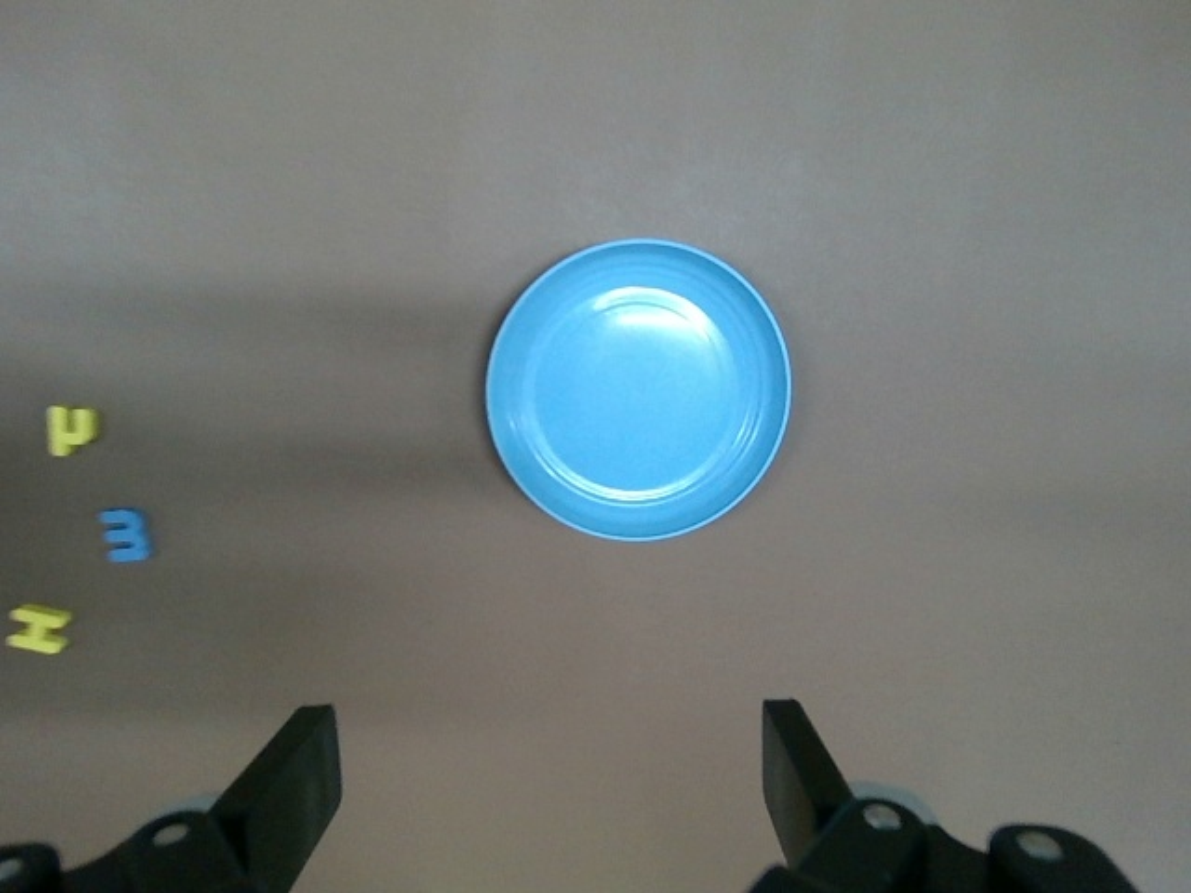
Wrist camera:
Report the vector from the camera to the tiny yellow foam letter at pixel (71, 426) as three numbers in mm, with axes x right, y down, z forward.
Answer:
[-343, -15, 463]
